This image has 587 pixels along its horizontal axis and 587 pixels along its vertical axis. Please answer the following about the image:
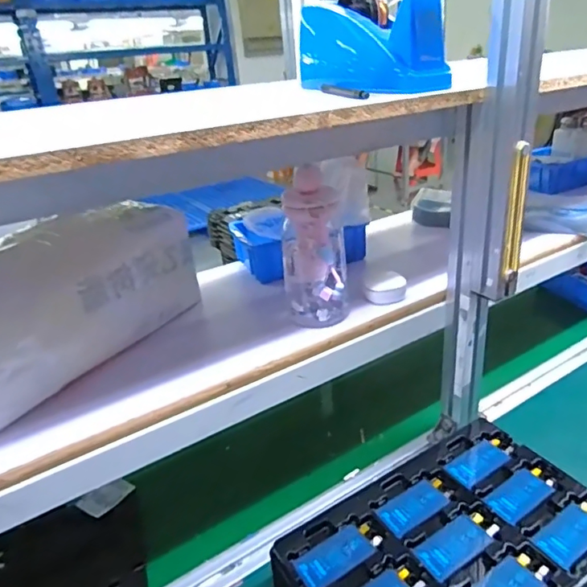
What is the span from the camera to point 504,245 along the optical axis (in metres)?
0.576

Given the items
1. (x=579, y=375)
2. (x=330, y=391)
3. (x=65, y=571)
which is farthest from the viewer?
(x=330, y=391)

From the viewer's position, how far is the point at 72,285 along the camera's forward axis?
0.537m

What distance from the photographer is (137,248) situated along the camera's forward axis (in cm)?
61.9

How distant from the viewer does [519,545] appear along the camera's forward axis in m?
0.527

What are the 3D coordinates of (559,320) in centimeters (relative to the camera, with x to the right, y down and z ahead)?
(67.2, 6.7, 124.6)

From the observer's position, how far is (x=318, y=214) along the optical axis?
0.558m

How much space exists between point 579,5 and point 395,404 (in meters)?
1.246

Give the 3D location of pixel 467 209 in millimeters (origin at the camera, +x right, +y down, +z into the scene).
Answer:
(213, -103, 601)

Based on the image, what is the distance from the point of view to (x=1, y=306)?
1.568 ft

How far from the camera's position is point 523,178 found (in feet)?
1.776

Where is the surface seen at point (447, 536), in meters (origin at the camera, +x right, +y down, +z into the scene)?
(0.165, 0.258, 0.545)

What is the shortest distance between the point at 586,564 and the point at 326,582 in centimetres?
25.7

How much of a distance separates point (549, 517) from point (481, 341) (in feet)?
0.730

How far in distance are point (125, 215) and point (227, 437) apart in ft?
1.155

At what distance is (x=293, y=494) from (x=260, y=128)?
0.489m

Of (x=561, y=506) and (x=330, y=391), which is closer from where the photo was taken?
(x=561, y=506)

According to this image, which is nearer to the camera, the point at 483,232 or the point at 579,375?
the point at 483,232

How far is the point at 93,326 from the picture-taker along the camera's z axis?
0.566 m

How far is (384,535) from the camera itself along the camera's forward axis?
55.5 centimetres

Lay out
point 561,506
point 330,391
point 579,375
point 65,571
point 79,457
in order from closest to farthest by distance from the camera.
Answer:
1. point 79,457
2. point 561,506
3. point 65,571
4. point 579,375
5. point 330,391

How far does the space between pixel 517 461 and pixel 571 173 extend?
655mm
